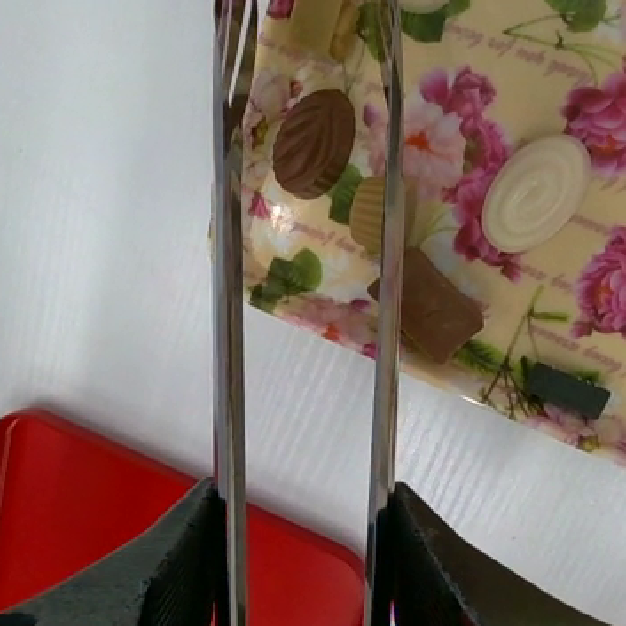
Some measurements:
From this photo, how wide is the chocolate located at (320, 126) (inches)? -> 1.0 inches
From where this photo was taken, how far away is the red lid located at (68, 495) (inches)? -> 12.5 inches
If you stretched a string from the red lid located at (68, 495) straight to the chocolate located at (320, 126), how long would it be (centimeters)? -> 19.6 centimeters
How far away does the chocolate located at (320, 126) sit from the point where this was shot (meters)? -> 0.227 meters
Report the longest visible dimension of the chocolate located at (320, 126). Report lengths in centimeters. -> 3.6 centimeters
